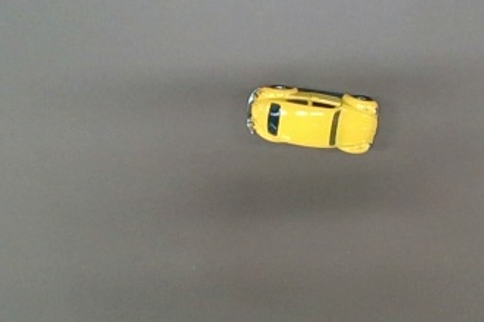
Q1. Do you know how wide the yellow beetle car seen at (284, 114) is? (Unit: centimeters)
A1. 4.5cm.

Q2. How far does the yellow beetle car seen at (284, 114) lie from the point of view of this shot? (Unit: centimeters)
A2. 45.4cm.

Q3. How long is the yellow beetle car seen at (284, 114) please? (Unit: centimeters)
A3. 10.6cm.

